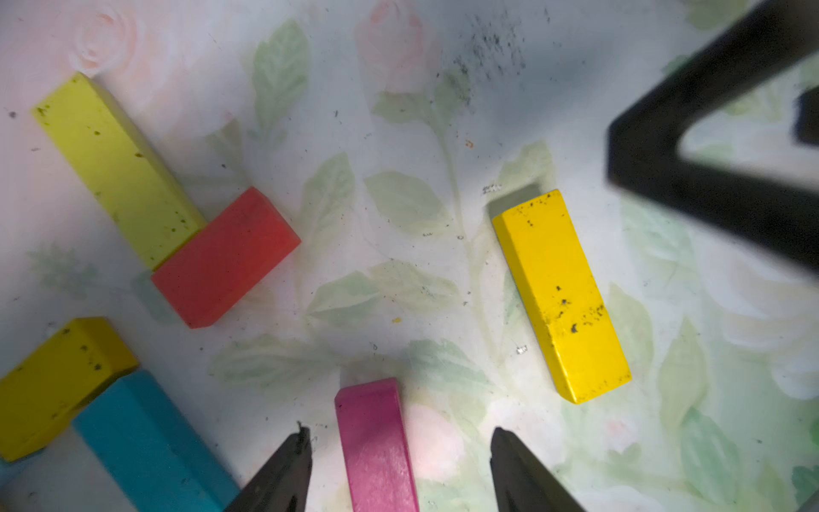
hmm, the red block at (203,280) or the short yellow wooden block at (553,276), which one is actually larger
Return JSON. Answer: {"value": "short yellow wooden block"}
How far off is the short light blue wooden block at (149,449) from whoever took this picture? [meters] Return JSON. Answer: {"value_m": 0.124}
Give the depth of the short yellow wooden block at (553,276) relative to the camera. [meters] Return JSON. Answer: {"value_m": 0.128}
